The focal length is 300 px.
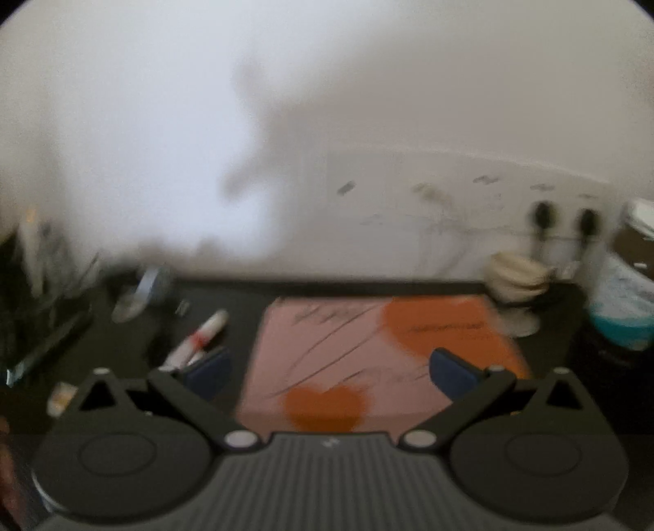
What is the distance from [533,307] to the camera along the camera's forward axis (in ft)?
1.013

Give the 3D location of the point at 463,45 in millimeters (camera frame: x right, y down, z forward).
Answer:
(154, -269, 244)

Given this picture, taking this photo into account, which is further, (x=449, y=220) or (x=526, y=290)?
(x=449, y=220)

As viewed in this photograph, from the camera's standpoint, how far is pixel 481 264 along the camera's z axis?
365 mm

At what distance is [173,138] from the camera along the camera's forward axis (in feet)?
1.119

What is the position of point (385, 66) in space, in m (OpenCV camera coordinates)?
(0.063, -0.239, 0.274)

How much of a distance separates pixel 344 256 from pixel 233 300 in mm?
151

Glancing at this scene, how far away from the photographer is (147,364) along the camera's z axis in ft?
0.828

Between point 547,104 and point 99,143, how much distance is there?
2.143 ft

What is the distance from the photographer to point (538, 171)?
0.297 metres

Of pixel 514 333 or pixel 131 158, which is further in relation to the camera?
pixel 131 158

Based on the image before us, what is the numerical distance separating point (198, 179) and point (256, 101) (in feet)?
0.434

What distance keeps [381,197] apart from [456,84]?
16.8cm

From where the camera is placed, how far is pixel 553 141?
10.83 inches

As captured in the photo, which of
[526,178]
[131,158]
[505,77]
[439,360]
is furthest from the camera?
[131,158]

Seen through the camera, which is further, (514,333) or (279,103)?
(279,103)

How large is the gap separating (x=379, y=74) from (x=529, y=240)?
0.282 m

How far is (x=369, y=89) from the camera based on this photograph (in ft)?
0.950

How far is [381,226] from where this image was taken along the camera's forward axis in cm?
36.3

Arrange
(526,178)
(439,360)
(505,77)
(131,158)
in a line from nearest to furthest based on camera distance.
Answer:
(439,360) < (505,77) < (526,178) < (131,158)

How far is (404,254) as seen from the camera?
375mm

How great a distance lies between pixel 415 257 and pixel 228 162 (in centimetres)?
26.9

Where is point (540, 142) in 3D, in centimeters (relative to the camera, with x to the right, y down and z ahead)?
(26.4, -17.1, 28.0)
